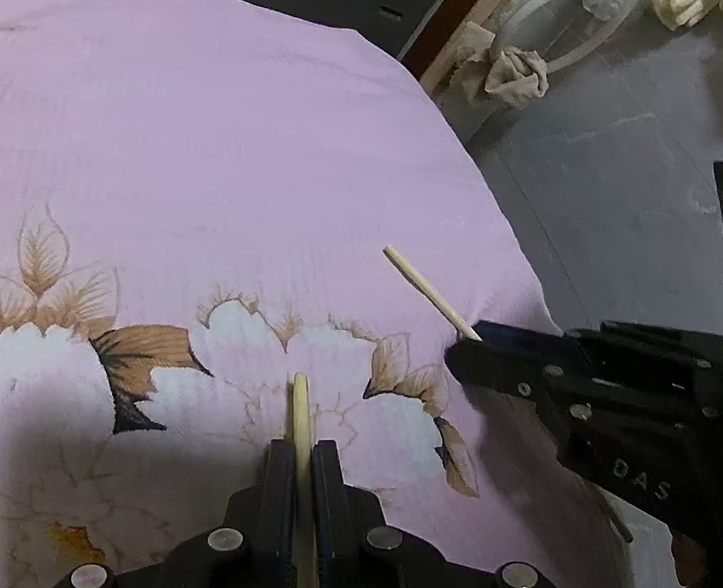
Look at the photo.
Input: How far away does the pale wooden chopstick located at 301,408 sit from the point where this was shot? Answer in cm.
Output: I'd estimate 12.6 centimetres.
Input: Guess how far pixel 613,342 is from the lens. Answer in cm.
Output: Estimated at 16.4 centimetres.
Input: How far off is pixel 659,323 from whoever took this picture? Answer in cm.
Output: Roughly 53.7 centimetres.
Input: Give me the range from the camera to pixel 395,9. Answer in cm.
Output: Roughly 95.6 centimetres.
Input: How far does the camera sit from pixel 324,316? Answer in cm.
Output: It's roughly 15.5 centimetres from the lens.
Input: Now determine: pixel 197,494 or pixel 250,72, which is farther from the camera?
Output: Probably pixel 250,72.
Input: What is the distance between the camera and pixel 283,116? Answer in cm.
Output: Around 20.8 centimetres.
